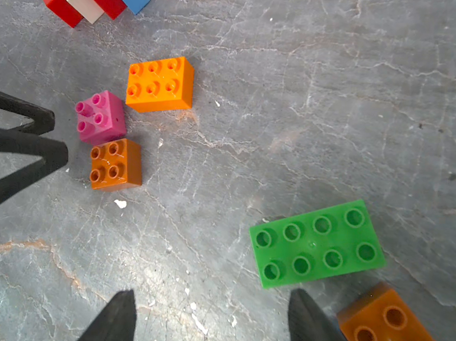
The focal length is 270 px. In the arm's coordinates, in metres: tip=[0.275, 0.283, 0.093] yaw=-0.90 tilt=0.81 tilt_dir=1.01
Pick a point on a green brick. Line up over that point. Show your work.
Green brick: at (319, 244)
Going straight down, the gripper lands at: (255, 273)
Gap right in the picture ≈ 0.039 m
Gap up in the picture ≈ 0.018 m
Picture right, in the arm's axes = (cos(yaw), sin(yaw)) = (cos(-0.90), sin(-0.90)) = (0.622, -0.783)
Picture up, in the arm's axes = (-sin(yaw), cos(yaw)) = (0.783, 0.622)
Move = gap right × picture right + gap up × picture up = 0.039 × (0.622, -0.783) + 0.018 × (0.783, 0.622) = (0.038, -0.019) m
Target = tip + move = (0.275, 0.283) + (0.038, -0.019) = (0.313, 0.264) m
Distance to move = √(0.038² + (-0.019)²) = 0.042 m
Lined up before the move (within 0.02 m)? 0.042 ≥ 0.02, so no
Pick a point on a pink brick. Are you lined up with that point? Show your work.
Pink brick: at (99, 112)
Going straight down, the gripper lands at: (255, 273)
Gap right in the picture ≈ -0.112 m
Gap up in the picture ≈ 0.105 m
Picture right, in the arm's axes = (cos(yaw), sin(yaw)) = (cos(-0.90), sin(-0.90)) = (0.622, -0.783)
Picture up, in the arm's axes = (-sin(yaw), cos(yaw)) = (0.783, 0.622)
Move = gap right × picture right + gap up × picture up = -0.112 × (0.622, -0.783) + 0.105 × (0.783, 0.622) = (0.013, 0.153) m
Target = tip + move = (0.275, 0.283) + (0.013, 0.153) = (0.288, 0.436) m
Distance to move = √(0.013² + 0.153²) = 0.154 m
Lined up (within 0.02 m)? 0.154 ≥ 0.02, so no
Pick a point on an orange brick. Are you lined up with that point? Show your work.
Orange brick: at (116, 166)
Going straight down, the gripper lands at: (255, 273)
Gap right in the picture ≈ -0.093 m
Gap up in the picture ≈ 0.065 m
Picture right, in the arm's axes = (cos(yaw), sin(yaw)) = (cos(-0.90), sin(-0.90)) = (0.622, -0.783)
Picture up, in the arm's axes = (-sin(yaw), cos(yaw)) = (0.783, 0.622)
Move = gap right × picture right + gap up × picture up = -0.093 × (0.622, -0.783) + 0.065 × (0.783, 0.622) = (-0.007, 0.113) m
Target = tip + move = (0.275, 0.283) + (-0.007, 0.113) = (0.268, 0.396) m
Distance to move = √((-0.007)² + 0.113²) = 0.113 m
Lined up (within 0.02 m)? 0.113 ≥ 0.02, so no
